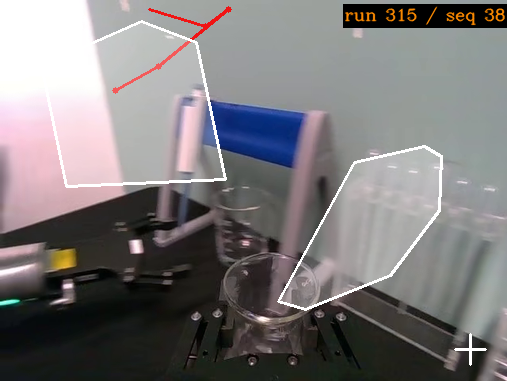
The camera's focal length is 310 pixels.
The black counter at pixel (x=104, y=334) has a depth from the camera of 40.7 centimetres.
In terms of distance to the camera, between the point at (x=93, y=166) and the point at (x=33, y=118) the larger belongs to the point at (x=93, y=166).
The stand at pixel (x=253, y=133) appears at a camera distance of 43.1 centimetres.
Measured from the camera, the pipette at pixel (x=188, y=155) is 49.3 centimetres away.
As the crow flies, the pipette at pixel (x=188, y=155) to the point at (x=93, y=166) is 67.3 centimetres.
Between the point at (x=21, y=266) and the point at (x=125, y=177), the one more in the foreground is the point at (x=21, y=266).
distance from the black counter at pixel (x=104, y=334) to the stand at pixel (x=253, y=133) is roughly 33.3 centimetres
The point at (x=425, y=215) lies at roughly 33.1 centimetres from the camera.
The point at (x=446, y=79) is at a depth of 33.6 centimetres.
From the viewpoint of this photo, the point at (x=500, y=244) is 34.8 centimetres away.
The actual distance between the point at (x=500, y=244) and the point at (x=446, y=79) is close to 19.5 centimetres.
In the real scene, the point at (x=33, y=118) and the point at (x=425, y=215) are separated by 98.5 centimetres, point to point.
